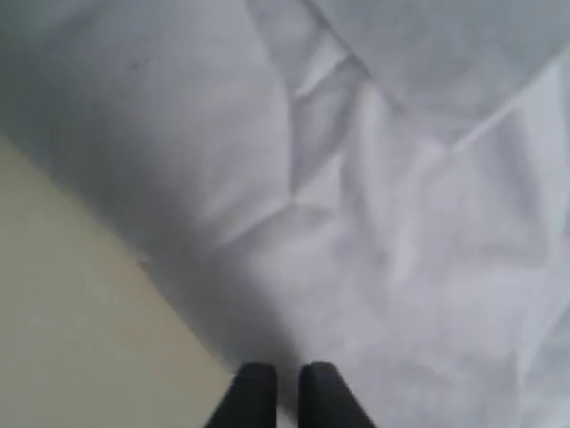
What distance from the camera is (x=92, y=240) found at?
0.164m

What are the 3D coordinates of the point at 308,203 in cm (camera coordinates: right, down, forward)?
(0.5, -0.2, 14.9)

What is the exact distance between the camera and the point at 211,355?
6.51 inches

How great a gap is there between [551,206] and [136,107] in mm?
97

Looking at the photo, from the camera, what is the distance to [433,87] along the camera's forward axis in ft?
0.487

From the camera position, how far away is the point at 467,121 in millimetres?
149

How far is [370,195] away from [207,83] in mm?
44

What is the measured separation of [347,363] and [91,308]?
0.065 meters

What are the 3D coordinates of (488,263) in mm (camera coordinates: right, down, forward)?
(48, 12, 157)

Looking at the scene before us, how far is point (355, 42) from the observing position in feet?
0.485

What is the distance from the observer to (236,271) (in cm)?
15.1

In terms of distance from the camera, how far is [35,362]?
0.555ft

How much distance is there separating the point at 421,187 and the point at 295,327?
43 mm

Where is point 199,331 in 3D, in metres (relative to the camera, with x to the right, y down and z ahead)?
(-0.021, 0.029, 0.163)

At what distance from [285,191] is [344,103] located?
0.024 metres

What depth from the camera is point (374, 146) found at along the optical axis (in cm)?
15.0

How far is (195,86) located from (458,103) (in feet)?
0.190

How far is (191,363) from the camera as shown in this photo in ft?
0.545
